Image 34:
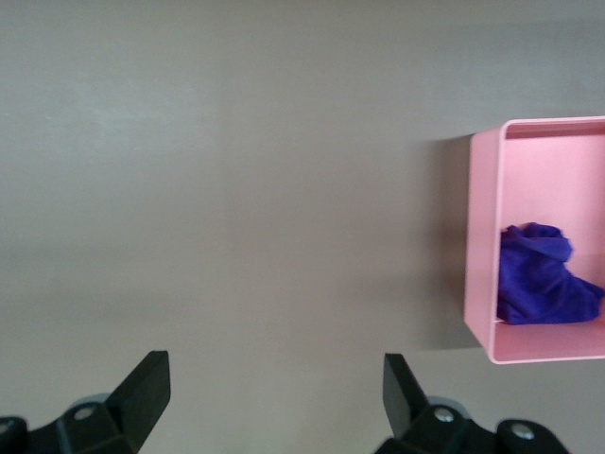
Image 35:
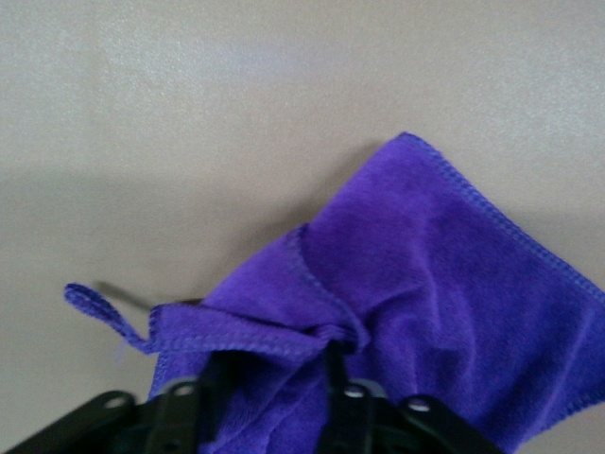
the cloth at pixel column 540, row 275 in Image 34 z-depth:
53.9 cm
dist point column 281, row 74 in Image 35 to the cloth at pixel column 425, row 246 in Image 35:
9.2 cm
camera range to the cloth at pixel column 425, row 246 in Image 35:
15.1 cm
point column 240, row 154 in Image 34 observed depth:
53.2 cm
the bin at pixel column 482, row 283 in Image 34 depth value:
51.2 cm
